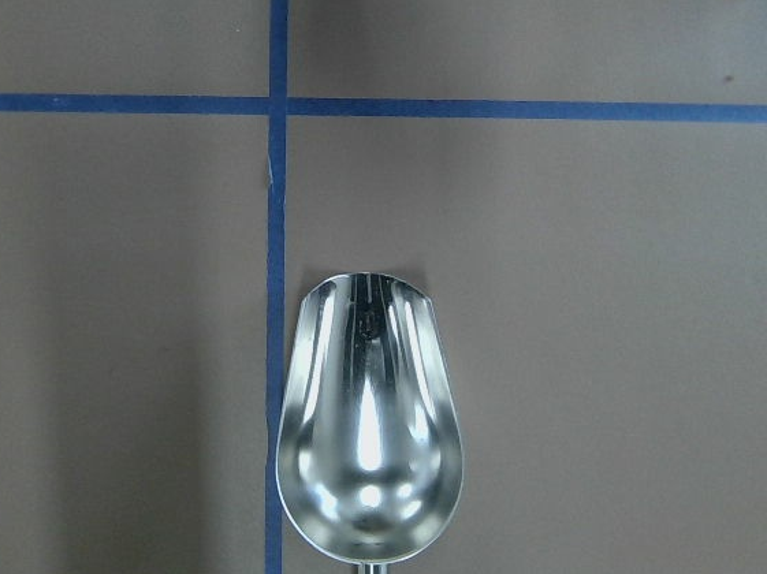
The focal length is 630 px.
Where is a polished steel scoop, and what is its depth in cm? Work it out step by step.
Position in the image: (371, 453)
Edges: (279, 431), (458, 431)
Size in the image = 458 − 279 = 179 px
Actual size ≈ 9.6 cm
Depth = focal length × actual size / size in the image = 630 × 9.6 / 179 = 33.8 cm
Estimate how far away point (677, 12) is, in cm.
35.8
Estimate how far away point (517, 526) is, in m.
0.366
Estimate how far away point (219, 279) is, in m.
0.356
